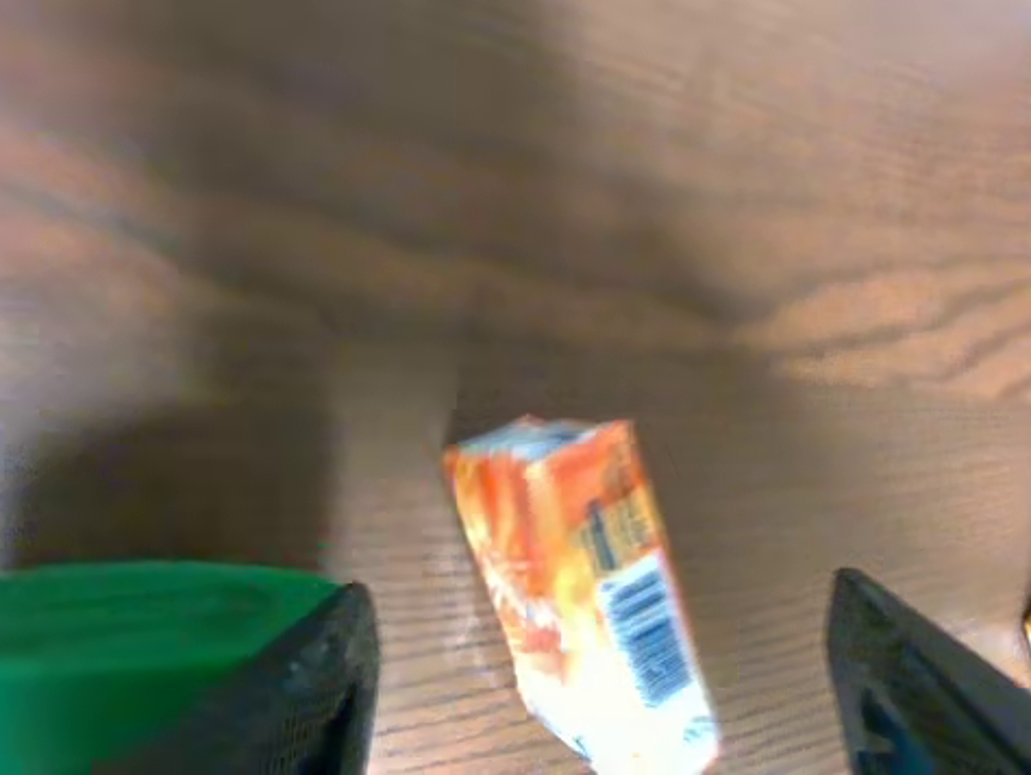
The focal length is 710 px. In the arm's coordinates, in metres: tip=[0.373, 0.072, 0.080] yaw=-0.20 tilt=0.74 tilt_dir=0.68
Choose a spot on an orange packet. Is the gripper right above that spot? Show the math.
Orange packet: at (586, 591)
Going straight down, the gripper lands at: (409, 562)
Error right in the picture ≈ 0.019 m
Error up in the picture ≈ -0.001 m
Picture right, in the arm's axes = (cos(yaw), sin(yaw)) = (cos(-0.20), sin(-0.20)) = (0.980, -0.199)
Picture up, in the arm's axes = (-sin(yaw), cos(yaw)) = (0.199, 0.980)
Move = error right · picture right + error up · picture up = 0.019 · (0.980, -0.199) + (-0.001) · (0.199, 0.980) = (0.018, -0.005) m
New position = tip + move = (0.373, 0.072) + (0.018, -0.005) = (0.391, 0.067) m
Distance to move = √(0.018² + (-0.005)²) = 0.019 m
Lined up (within 0.02 m)? 0.019 < 0.02, so yes
